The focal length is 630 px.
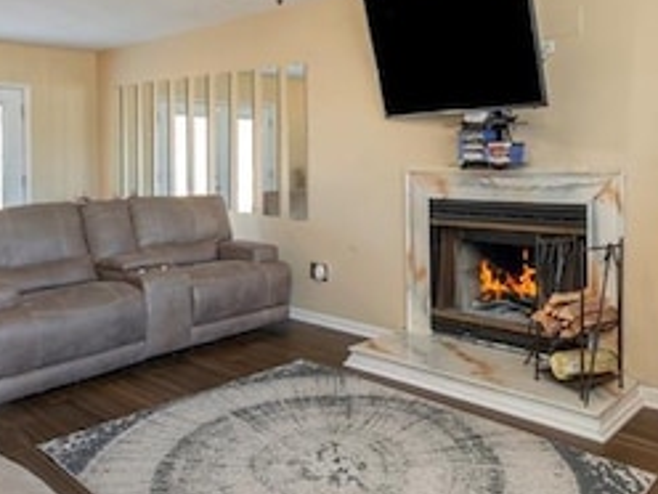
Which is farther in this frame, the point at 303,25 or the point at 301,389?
the point at 303,25

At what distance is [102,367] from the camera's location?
346cm

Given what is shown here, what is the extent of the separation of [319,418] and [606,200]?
1839 millimetres

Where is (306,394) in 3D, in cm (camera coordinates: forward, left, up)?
(333, 14, -73)

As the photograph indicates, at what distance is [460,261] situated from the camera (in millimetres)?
4104

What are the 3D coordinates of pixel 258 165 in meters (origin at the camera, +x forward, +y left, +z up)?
(5.11, 0.60, 0.70)

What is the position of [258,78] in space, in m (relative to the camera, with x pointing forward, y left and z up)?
(4.97, 0.59, 1.39)

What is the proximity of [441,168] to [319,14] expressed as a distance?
1.51m

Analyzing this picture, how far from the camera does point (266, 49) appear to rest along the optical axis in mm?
4863

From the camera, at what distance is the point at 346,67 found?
4372 mm

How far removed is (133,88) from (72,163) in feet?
3.78

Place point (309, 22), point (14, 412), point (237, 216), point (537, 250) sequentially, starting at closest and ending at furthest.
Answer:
point (14, 412) < point (537, 250) < point (309, 22) < point (237, 216)

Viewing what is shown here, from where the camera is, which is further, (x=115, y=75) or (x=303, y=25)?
(x=115, y=75)

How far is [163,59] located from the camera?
19.1 feet

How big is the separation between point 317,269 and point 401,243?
0.81 metres

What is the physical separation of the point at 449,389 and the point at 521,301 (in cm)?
90

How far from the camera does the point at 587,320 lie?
10.7ft

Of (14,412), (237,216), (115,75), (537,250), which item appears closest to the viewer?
(14,412)

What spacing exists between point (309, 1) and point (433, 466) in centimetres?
332

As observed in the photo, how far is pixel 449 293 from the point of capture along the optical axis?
13.5 feet

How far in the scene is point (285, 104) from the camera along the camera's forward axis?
4.82 m

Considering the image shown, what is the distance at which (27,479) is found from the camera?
4.97 feet

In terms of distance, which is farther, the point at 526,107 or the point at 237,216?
the point at 237,216
